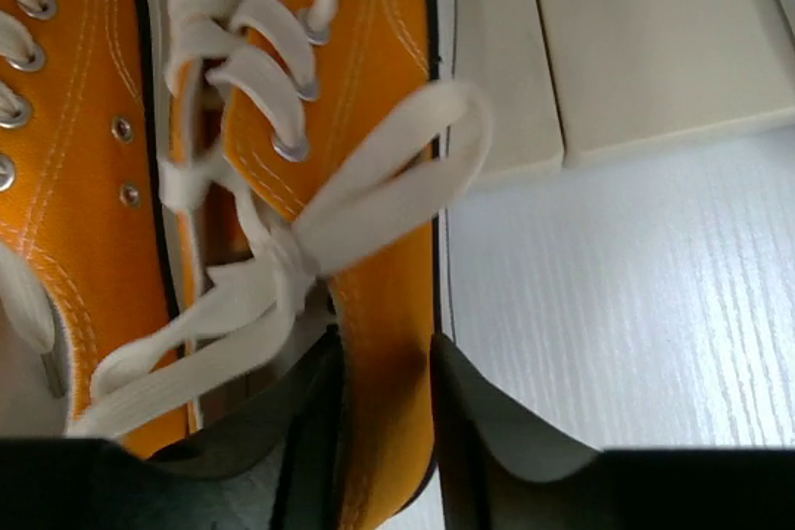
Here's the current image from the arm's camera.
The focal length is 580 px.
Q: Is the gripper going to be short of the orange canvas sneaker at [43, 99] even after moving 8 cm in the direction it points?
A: no
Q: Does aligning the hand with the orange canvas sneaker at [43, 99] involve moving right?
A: no
